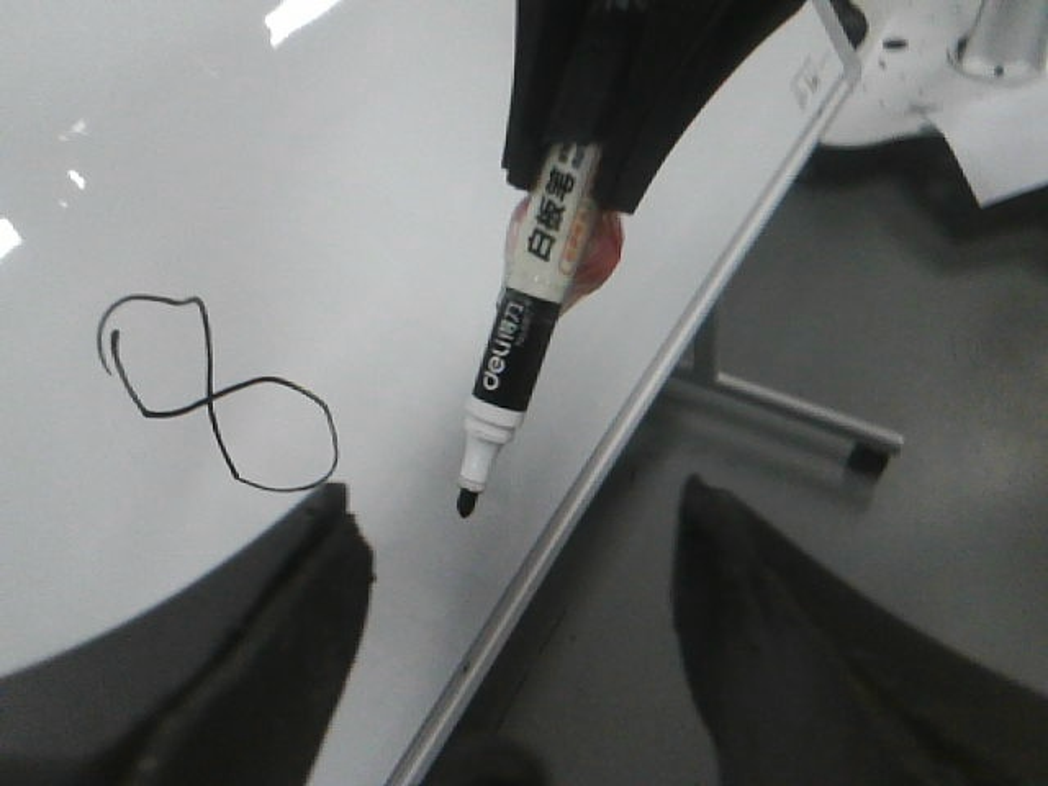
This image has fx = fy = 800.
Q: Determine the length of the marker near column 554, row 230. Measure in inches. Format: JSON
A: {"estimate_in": 3}
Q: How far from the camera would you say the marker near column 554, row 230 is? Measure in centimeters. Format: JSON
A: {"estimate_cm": 18}
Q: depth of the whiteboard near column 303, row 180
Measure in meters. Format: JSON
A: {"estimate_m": 0.39}
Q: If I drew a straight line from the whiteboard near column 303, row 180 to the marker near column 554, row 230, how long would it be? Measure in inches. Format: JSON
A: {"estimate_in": 10}
